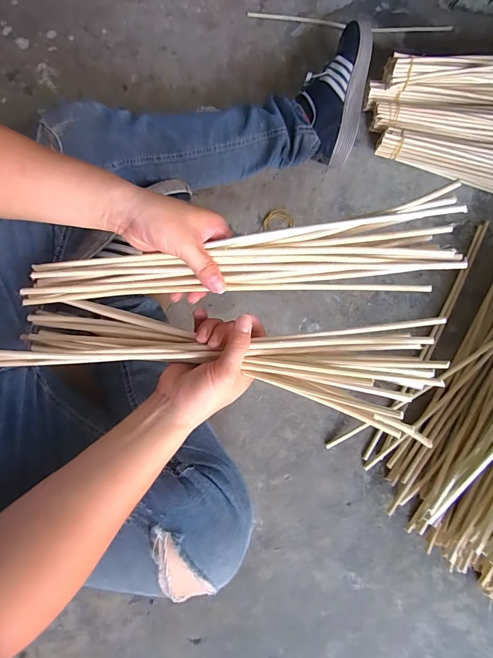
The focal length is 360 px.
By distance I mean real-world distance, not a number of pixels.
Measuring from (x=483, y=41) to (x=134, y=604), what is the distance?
123.9cm

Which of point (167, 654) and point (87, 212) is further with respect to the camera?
point (167, 654)

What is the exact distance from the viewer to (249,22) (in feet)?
2.26

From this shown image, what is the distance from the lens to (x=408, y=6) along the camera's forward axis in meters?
0.72

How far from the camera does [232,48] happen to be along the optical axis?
0.68 metres

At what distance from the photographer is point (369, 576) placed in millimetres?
529

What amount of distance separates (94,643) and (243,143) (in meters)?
0.72

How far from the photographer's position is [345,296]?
0.60 metres

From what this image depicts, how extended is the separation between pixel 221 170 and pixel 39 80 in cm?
44.5

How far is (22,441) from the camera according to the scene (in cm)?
42.0

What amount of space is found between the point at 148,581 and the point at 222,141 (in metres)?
0.57

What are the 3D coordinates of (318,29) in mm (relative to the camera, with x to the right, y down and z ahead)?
(156, -650, 684)

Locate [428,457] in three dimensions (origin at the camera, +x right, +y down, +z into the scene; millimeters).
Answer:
(262, 174, 532)

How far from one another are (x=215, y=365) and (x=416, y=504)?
1.273 ft

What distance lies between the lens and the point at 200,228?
356 millimetres

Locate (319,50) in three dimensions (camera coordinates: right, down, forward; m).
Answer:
(0.153, -0.589, 0.673)

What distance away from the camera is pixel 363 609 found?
0.52 m

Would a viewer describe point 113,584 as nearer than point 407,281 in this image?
Yes

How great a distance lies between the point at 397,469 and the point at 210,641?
329 mm

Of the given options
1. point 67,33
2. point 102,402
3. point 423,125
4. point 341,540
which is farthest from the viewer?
point 67,33

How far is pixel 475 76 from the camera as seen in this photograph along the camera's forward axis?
559 millimetres

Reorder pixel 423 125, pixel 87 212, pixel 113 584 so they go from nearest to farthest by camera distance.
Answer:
pixel 87 212 < pixel 113 584 < pixel 423 125

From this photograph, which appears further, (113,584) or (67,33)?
(67,33)
